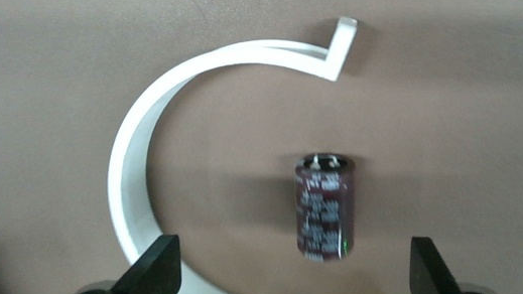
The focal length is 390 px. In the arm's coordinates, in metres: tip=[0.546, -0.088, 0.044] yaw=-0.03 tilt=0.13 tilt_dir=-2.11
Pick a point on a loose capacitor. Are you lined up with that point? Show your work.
Loose capacitor: pixel (323, 207)
Going straight down, the gripper lands at: (301, 227)
Offset right in the picture ≈ 0.011 m
Offset up in the picture ≈ 0.011 m
Picture right, in the arm's axes = (cos(yaw), sin(yaw)) = (cos(-0.03), sin(-0.03)) = (1.000, -0.030)
Picture up, in the arm's axes = (-sin(yaw), cos(yaw)) = (0.030, 1.000)
Move = offset right * picture right + offset up * picture up = 0.011 * (1.000, -0.030) + 0.011 * (0.030, 1.000) = (0.011, 0.011) m
Goal = tip + move = (0.546, -0.088) + (0.011, 0.011) = (0.557, -0.077) m
Distance to move = sqrt(0.011^2 + 0.011^2) = 0.016 m
Lined up (within 0.02 m)? 0.016 < 0.02, so yes
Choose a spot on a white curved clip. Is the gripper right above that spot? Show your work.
White curved clip: pixel (141, 157)
Going straight down, the gripper lands at: (301, 227)
Offset right in the picture ≈ -0.089 m
Offset up in the picture ≈ 0.029 m
Picture right, in the arm's axes = (cos(yaw), sin(yaw)) = (cos(-0.03), sin(-0.03)) = (1.000, -0.030)
Picture up, in the arm's axes = (-sin(yaw), cos(yaw)) = (0.030, 1.000)
Move = offset right * picture right + offset up * picture up = -0.089 * (1.000, -0.030) + 0.029 * (0.030, 1.000) = (-0.088, 0.032) m
Goal = tip + move = (0.546, -0.088) + (-0.088, 0.032) = (0.458, -0.056) m
Distance to move = sqrt((-0.088)^2 + 0.032^2) = 0.094 m
Lined up (within 0.02 m)? 0.094 >= 0.02, so no
